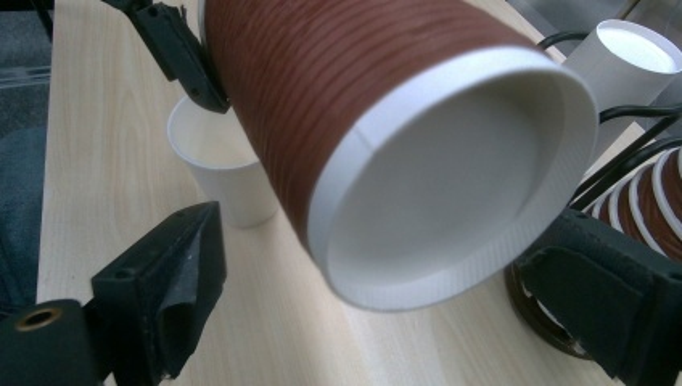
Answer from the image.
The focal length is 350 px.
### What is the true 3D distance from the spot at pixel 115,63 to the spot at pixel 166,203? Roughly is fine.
19 centimetres

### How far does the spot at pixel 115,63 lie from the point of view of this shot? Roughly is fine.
36 centimetres

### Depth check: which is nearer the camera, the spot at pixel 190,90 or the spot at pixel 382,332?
the spot at pixel 190,90

